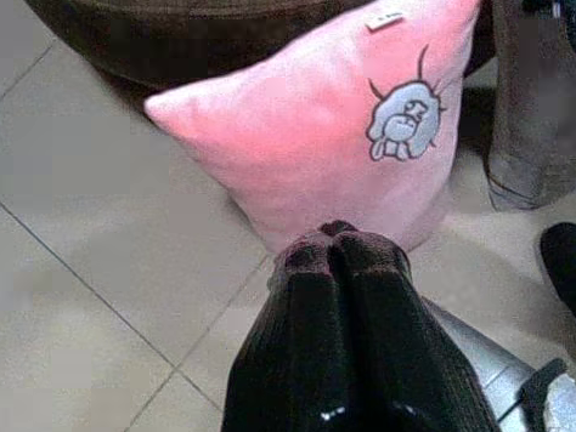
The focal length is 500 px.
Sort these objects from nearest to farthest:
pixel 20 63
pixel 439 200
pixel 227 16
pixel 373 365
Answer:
pixel 373 365 < pixel 227 16 < pixel 439 200 < pixel 20 63

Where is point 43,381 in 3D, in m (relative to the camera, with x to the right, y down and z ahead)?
(-0.345, 0.234, 0.697)

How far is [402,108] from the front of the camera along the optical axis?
38.7 cm

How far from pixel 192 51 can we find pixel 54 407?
1.726 ft

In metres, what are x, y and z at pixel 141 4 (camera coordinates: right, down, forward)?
(-0.125, -0.181, 0.421)

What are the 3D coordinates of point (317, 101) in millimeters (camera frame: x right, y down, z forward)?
(22, -84, 362)

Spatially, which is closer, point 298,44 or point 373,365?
point 373,365

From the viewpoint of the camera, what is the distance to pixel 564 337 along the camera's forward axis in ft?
2.054

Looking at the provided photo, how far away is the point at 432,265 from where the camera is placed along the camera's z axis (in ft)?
2.199

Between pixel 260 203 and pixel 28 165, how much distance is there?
55.7 centimetres

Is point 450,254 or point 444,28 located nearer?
point 444,28

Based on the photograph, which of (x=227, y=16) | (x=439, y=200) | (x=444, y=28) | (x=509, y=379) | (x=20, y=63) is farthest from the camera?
(x=20, y=63)

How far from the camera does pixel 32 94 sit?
861 millimetres

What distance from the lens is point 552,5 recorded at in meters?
0.313

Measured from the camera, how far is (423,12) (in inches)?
13.73

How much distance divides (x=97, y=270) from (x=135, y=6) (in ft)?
1.430

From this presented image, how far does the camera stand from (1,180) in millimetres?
819

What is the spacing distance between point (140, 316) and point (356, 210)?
0.393 metres

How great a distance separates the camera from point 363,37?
0.352 m

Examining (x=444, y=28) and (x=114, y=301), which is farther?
(x=114, y=301)

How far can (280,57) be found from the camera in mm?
359

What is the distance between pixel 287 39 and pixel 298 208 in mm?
149

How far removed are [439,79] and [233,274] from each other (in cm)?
41.4
